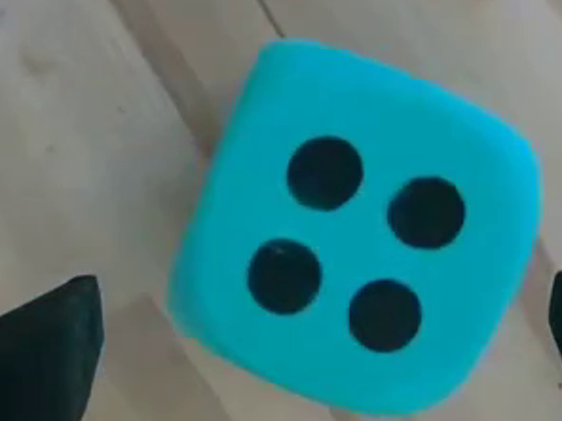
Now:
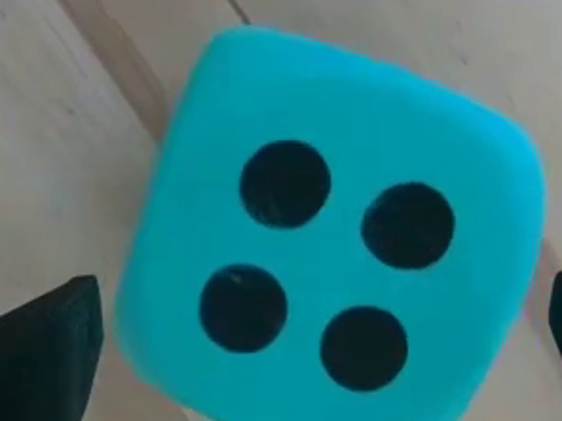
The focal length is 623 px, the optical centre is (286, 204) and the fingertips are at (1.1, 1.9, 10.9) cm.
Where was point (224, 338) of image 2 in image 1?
[268, 301]
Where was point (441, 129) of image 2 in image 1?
[457, 132]
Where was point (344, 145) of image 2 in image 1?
[375, 141]
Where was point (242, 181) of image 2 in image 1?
[288, 169]
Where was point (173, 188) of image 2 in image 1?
[231, 172]
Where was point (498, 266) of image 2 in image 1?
[501, 249]
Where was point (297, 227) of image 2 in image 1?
[332, 210]
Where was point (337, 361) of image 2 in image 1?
[361, 325]
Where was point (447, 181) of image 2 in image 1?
[460, 176]
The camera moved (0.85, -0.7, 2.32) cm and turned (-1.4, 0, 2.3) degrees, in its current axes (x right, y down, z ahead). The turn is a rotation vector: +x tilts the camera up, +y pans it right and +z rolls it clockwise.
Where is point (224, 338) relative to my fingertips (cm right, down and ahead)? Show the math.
In image 1: (268, 301)
Lens distortion: small
Corrected for the turn = (268, 301) rotated by (1.4, 0, -2.3) degrees = (272, 286)
Disparity in y = 286 − 338 = -52 px
Pixels from centre = 286 − 204 = 82 px
Depth = (focal length × move down − pixels from centre × move ahead) / disparity = (623 × (-0.7) − 82 × 2.32) / (-52) = (-436.1 − 190.24) / (-52) = -626.34 / (-52) = 12.0 cm
Right of the camera = (x − centre x) × depth / focal length = (224 − 286) × 12.0 / 623 = -1.2 cm
Down from the camera = (y − centre y) × depth / focal length = (338 − 204) × 12.0 / 623 = 2.6 cm
From the fingertips = (right, down, depth) − fingertips = (-1.2, 2.6, 12.0) − (1.1, 1.9, 10.9) = (-2.3, 0.7, 1.1) cm
Would the fingertips close on that exact spot? maybe
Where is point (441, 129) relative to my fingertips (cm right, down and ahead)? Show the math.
In image 1: (457, 132)
Lens distortion: small
Corrected for the turn = (457, 132) rotated by (1.4, 0, -2.3) degrees = (454, 110)
Disparity in y = 110 − 129 = -19 px
Pixels from centre = 110 − 204 = -94 px
Depth = (focal length × move down − pixels from centre × move ahead) / disparity = (623 × (-0.7) − (-94) × 2.32) / (-19) = (-436.1 − (-218.08)) / (-19) = -218.02 / (-19) = 11.5 cm
Right of the camera = (x − centre x) × depth / focal length = (441 − 286) × 11.5 / 623 = 2.9 cm
Down from the camera = (y − centre y) × depth / focal length = (129 − 204) × 11.5 / 623 = -1.4 cm
From the fingertips = (right, down, depth) − fingertips = (2.9, -1.4, 11.5) − (1.1, 1.9, 10.9) = (1.8, -3.3, 0.6) cm
Would the fingertips close on that exact spot? no
